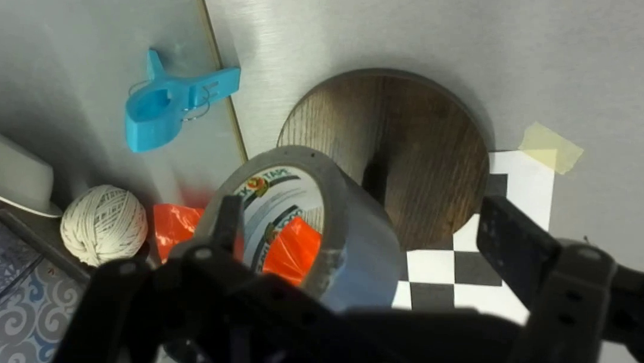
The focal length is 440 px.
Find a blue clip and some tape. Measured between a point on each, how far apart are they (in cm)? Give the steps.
Blue clip: at (170, 95), depth ≈ 29.7 cm
Tape: at (546, 146), depth ≈ 32.3 cm
Gap across the image ≈ 27.4 cm
Depth gap = 32.3 - 29.7 = 2.6 cm
Total distance = sqrt(gap across the image^2 + depth gap^2) = sqrt(27.4^2 + 2.6^2) = 27.5 cm
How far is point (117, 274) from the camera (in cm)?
10.5
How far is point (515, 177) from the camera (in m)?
0.34
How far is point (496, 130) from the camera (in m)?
0.33
